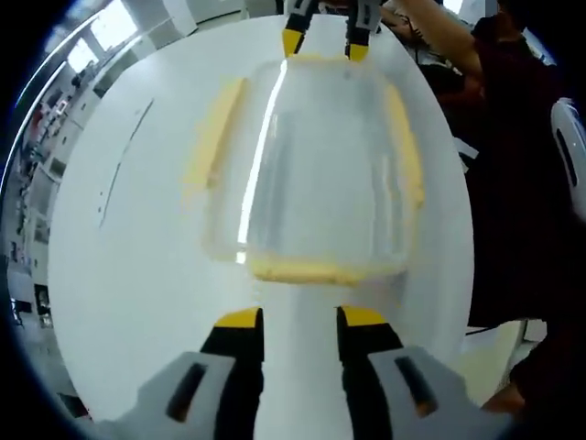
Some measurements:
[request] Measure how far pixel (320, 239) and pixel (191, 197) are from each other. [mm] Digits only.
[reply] 152
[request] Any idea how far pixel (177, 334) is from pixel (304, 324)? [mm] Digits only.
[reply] 148
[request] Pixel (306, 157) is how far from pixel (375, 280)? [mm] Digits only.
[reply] 145
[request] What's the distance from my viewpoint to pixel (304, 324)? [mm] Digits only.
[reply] 159
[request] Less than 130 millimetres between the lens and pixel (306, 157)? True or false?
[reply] false
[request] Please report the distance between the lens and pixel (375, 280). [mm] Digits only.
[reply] 165
